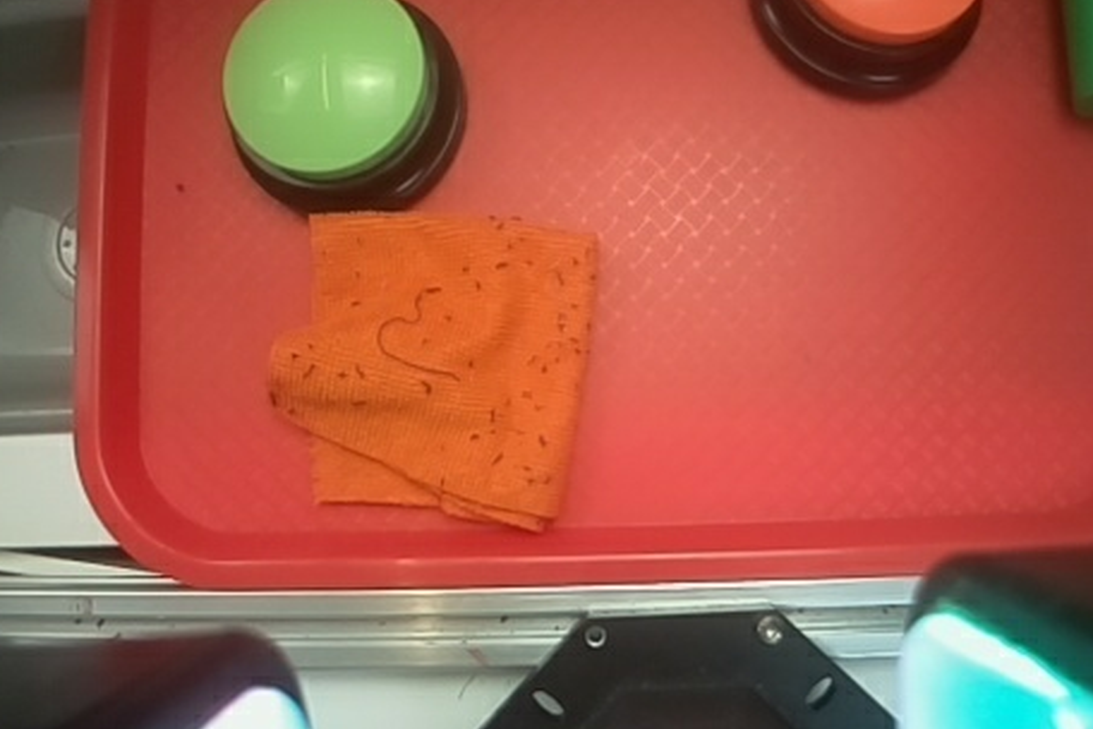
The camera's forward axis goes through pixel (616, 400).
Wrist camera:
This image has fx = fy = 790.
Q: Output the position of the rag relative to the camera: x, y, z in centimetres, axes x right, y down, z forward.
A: (-5.7, -1.1, 26.2)
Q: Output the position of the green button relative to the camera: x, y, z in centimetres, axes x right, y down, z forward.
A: (-9.3, -10.4, 25.6)
